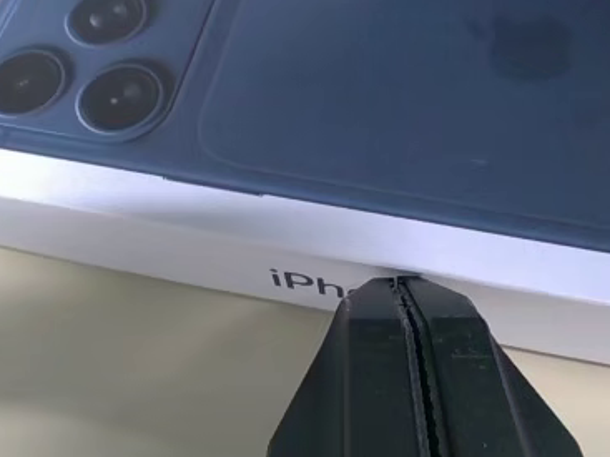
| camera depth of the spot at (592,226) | 9.0 cm. |
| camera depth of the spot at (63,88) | 11.2 cm. |
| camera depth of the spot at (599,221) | 9.1 cm. |
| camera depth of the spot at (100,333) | 12.4 cm. |
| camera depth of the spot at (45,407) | 11.8 cm. |
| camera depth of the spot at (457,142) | 9.9 cm. |
